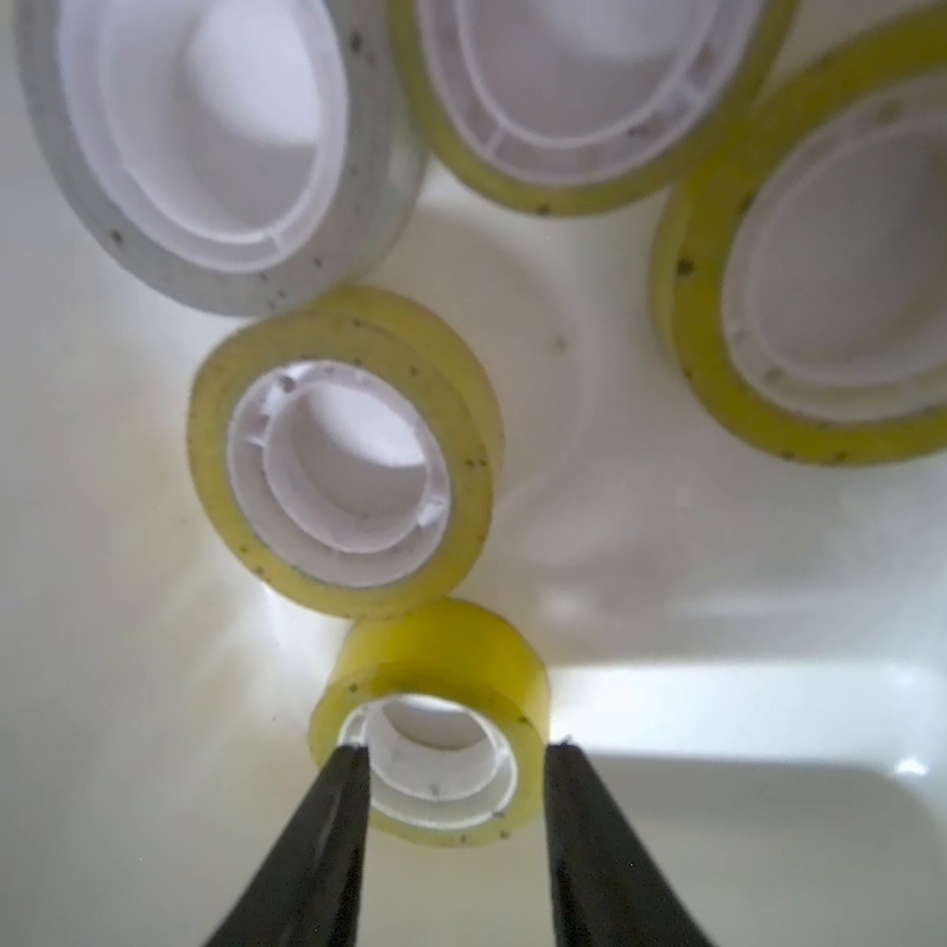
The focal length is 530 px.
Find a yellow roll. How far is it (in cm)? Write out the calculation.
Location: (451, 656)
Opposite edges: (315, 710), (548, 732)
Size in pixels = sqrt((548 - 315)^2 + (732 - 710)^2) = 234 px
True size: about 4.2 cm
Depth = focal length * true size / size in pixels = 530 * 4.2 / 234 = 9.5 cm
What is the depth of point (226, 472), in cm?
8.4
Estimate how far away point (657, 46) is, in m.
0.066
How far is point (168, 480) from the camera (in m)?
0.098
